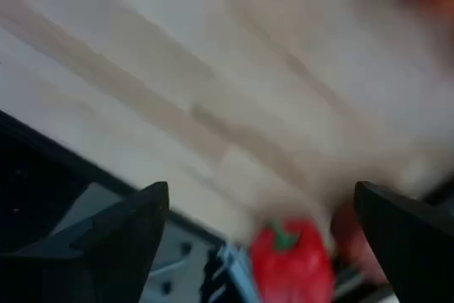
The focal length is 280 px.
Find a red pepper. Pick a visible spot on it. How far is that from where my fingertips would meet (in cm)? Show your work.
Where the fingertips would meet: at (268, 199), depth ~ 10.9 cm
Red pepper: at (292, 273), depth ~ 22.6 cm
Ahead = object depth - fingertip depth = 22.6 - 10.9 = 11.7 cm
Right of the fingertips ~ 3.1 cm
Down from the fingertips ~ 8.1 cm
Total distance = sqrt(ahead**2 + right**2 + down**2) = sqrt(11.7**2 + 3.1**2 + 8.1**2) = 14.6 cm
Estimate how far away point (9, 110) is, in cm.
23.3
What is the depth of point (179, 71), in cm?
21.0
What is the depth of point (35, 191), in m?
0.276
